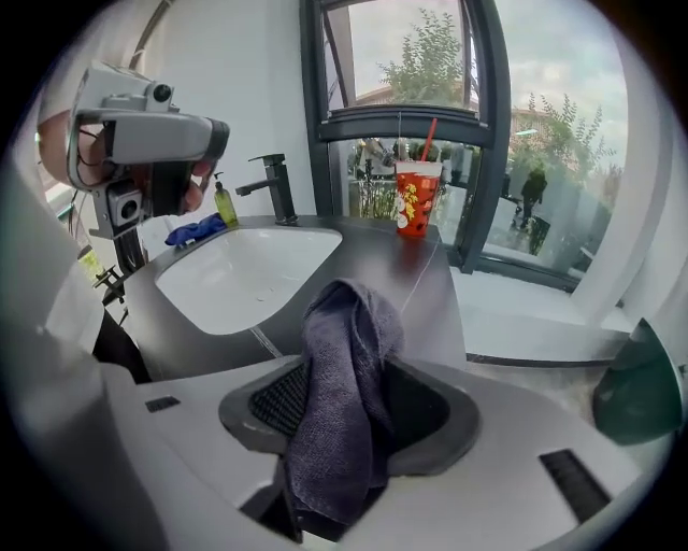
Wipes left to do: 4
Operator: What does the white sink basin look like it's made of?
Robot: Glazed ceramic
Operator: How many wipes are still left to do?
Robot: 4 wipes
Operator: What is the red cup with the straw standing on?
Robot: The dark countertop
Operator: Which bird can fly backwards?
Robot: The hummingbird can fly backwards.
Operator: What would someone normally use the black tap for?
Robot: It is used to turn water on and off, for example to wash hands.
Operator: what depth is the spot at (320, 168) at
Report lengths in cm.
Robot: 70.1 centimeters
